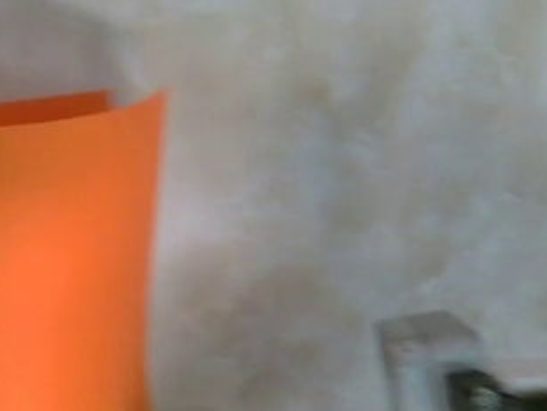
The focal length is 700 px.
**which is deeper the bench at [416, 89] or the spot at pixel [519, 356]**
spot at pixel [519, 356]

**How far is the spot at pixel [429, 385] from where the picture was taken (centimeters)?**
16.8

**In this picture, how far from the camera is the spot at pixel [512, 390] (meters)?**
0.164

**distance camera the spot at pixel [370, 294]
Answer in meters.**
0.298

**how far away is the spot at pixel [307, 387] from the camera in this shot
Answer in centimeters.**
27.1

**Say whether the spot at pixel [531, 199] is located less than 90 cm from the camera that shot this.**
yes

